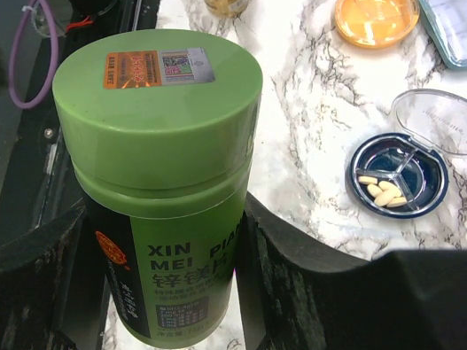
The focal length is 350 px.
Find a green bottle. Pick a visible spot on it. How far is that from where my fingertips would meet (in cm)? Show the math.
Where the fingertips would meet: pixel (171, 194), depth ~ 14.9 cm
Green bottle: pixel (157, 104), depth ~ 7.0 cm
Forward = object depth - fingertip depth = 7.0 - 14.9 = -7.9 cm
Right of the fingertips ~ 0.0 cm
Down from the fingertips ~ -2.9 cm
Distance = sqrt(forward**2 + right**2 + down**2) = sqrt((-7.9)**2 + 0.0**2 + (-2.9)**2) = 8.4 cm
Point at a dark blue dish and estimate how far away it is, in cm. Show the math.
Position in the image: (391, 157)
Edge pixels: (377, 212), (418, 143)
Span in the image = sqrt((418 - 377)**2 + (212 - 143)**2) = 80 px
Real span ~ 7.0 cm
Distance = focal length * real span / span in the image = 350 * 7.0 / 80 = 30.6 cm
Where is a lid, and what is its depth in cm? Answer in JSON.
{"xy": [377, 12], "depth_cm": 34.3}
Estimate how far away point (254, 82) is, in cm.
7.7
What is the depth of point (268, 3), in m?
0.393
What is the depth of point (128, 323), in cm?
12.5
